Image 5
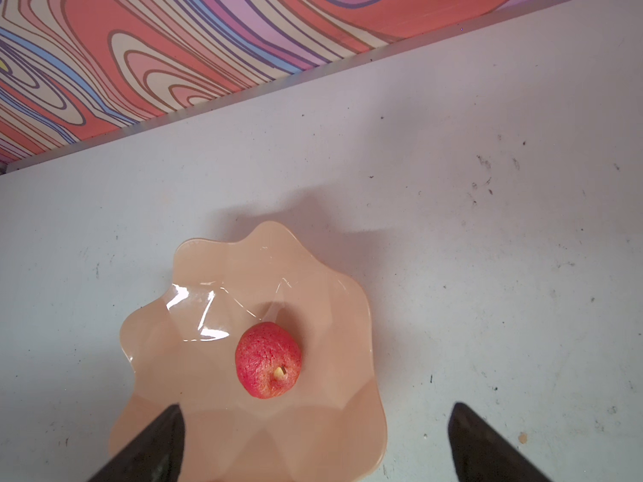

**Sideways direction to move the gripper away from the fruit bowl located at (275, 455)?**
right

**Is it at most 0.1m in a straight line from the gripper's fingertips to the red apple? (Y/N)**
N

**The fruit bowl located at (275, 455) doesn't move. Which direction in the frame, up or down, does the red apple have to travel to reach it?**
down

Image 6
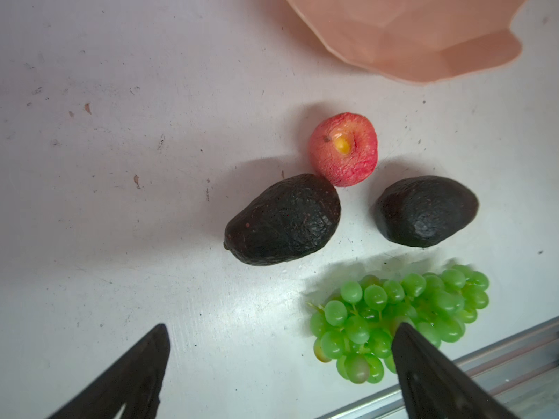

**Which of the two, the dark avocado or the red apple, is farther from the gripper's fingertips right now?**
the red apple

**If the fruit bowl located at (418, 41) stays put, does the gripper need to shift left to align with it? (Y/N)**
N

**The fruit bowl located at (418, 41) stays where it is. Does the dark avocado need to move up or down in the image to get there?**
up

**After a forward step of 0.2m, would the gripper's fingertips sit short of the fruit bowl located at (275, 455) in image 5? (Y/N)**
N

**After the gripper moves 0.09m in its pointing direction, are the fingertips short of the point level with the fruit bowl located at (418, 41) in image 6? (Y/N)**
Y

